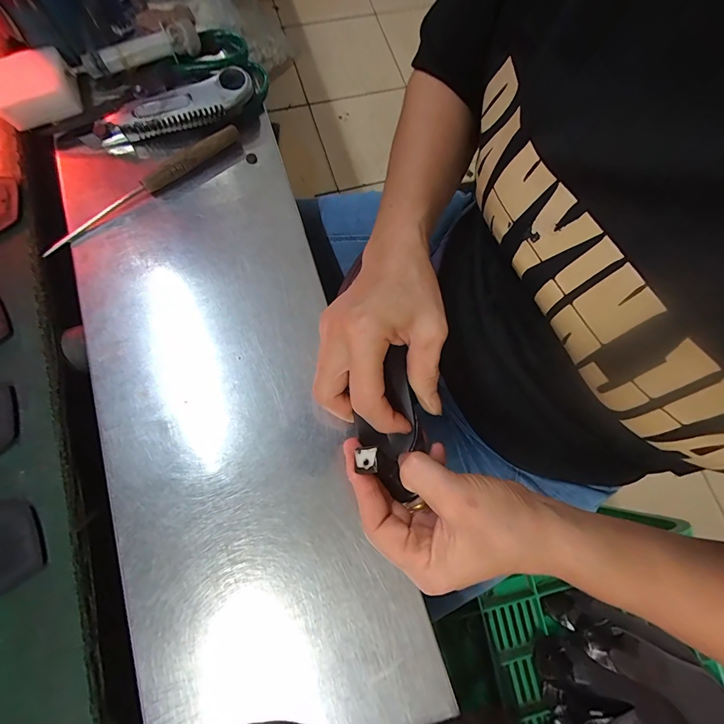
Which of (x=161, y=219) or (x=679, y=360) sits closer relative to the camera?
(x=679, y=360)

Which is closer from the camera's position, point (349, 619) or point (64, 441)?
point (349, 619)

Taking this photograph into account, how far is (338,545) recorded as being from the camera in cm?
27.0

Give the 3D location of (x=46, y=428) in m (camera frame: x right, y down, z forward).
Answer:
(-0.255, 0.053, 0.295)

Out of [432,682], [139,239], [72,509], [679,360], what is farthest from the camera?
[139,239]

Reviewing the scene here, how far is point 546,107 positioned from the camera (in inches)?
7.33

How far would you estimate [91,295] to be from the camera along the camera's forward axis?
30.9 cm

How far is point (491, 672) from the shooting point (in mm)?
451

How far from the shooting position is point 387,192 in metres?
0.298

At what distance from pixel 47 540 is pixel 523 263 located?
15.26 inches

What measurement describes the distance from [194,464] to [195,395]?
0.053m

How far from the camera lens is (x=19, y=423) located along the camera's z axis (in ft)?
0.962

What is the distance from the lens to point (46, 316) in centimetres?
31.8

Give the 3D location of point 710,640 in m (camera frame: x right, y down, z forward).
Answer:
(0.190, 0.152, 0.199)

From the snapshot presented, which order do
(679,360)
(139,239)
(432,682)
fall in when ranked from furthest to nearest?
(139,239)
(432,682)
(679,360)

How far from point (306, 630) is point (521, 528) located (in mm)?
168

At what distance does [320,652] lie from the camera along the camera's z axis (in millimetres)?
250

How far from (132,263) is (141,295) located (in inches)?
1.33

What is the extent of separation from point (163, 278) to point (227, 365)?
95mm

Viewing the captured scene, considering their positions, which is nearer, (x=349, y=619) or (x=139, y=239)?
(x=349, y=619)

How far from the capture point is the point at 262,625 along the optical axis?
0.826ft

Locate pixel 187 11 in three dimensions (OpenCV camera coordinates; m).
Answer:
(-0.180, -0.362, 0.376)

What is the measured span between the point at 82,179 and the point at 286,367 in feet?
0.850
